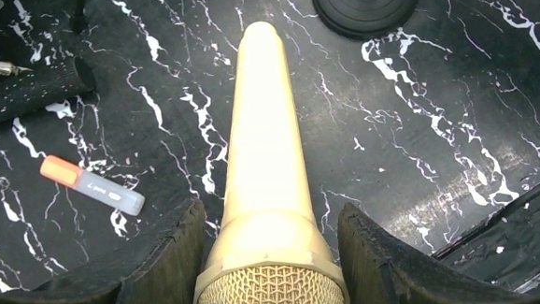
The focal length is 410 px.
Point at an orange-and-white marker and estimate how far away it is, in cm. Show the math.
Position in the image: (58, 169)
Edges: (43, 163), (141, 207)
Apparent span = √((141 − 43)² + (207 − 163)²) = 107 px
Real span ≈ 11.5 cm
Depth = focal length × real span / apparent span = 410 × 11.5 / 107 = 44.1 cm
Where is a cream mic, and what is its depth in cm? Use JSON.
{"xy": [269, 291], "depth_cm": 10.1}
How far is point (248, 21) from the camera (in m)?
0.43
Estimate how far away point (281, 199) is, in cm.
13.1
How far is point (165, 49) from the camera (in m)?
0.44
